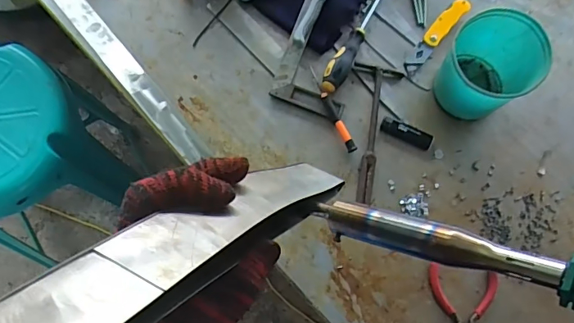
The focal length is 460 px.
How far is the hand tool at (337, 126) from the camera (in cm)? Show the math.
Edge pixels: (323, 92), (353, 152)
Physical size across the view ≈ 9.9 cm
Size in pixels = sqrt((353 - 323)^2 + (152 - 92)^2) = 67 px
Depth = focal length * physical size / size in pixels = 460 * 9.9 / 67 = 68.0 cm
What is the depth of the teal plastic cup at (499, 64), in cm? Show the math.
Edge pixels: (432, 93), (545, 32)
Physical size across the view ≈ 18.5 cm
Size in pixels = sqrt((545 - 432)^2 + (93 - 32)^2) = 128 px
Depth = focal length * physical size / size in pixels = 460 * 18.5 / 128 = 66.5 cm
